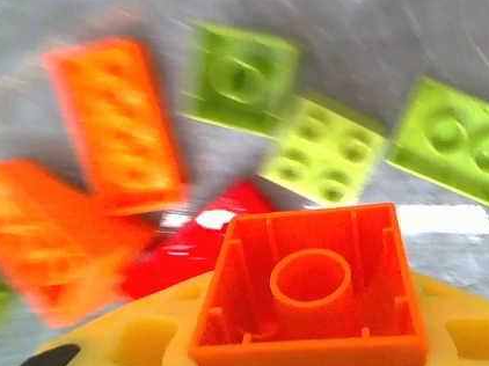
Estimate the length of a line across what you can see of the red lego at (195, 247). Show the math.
True size ≈ 6.5 cm
Opposite edges: (132, 298), (262, 195)
Apparent size = √((262 - 132)² + (298 - 195)²) = 166 px
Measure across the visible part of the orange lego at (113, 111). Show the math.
True size ≈ 6.6 cm
Opposite edges: (91, 44), (146, 211)
Apparent size = √((146 - 91)² + (211 - 44)²) = 176 px
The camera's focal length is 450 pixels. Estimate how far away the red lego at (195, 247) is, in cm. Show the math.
Depth = focal length × true size / apparent size = 450 × 6.5 / 166 = 17.6 cm
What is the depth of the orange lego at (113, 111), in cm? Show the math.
Depth = focal length × true size / apparent size = 450 × 6.6 / 176 = 16.9 cm
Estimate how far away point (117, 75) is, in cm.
16.4
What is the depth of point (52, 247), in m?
0.167
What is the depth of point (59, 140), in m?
0.188
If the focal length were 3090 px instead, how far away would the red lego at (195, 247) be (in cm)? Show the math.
Depth = focal length × true size / apparent size = 3090 × 6.5 / 166 = 121.0 cm
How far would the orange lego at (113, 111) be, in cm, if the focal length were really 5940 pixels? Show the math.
Depth = focal length × true size / apparent size = 5940 × 6.6 / 176 = 222.8 cm
